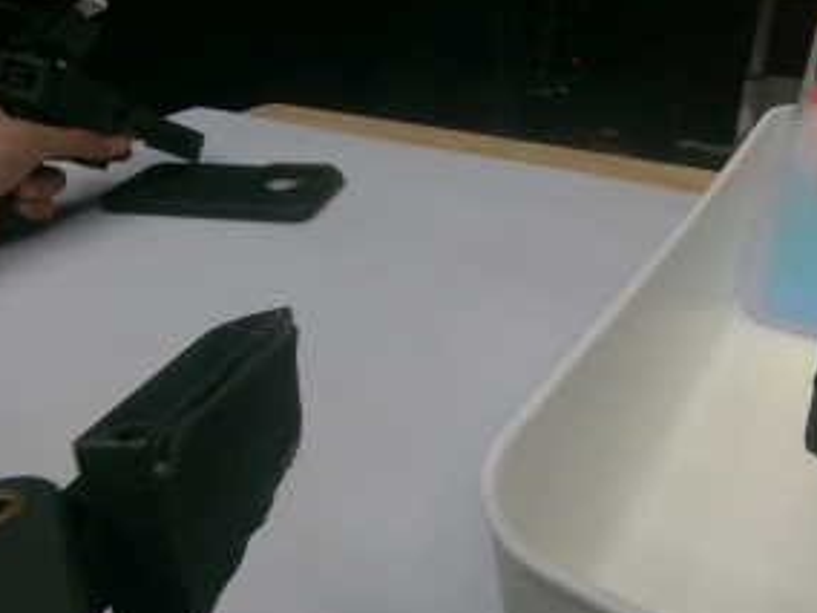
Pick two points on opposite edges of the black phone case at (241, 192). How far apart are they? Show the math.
Actual size ~ 16.7 cm
Opposite edges: (110, 190), (335, 194)
Apparent size = sqrt((335 - 110)**2 + (194 - 190)**2) = 225 px
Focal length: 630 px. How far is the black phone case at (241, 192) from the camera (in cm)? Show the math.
Depth = focal length * actual size / apparent size = 630 * 16.7 / 225 = 46.8 cm
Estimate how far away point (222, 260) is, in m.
0.381
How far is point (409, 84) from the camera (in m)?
1.556
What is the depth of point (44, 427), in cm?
26.4
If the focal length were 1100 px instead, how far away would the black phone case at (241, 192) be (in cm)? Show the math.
Depth = focal length * actual size / apparent size = 1100 * 16.7 / 225 = 81.6 cm
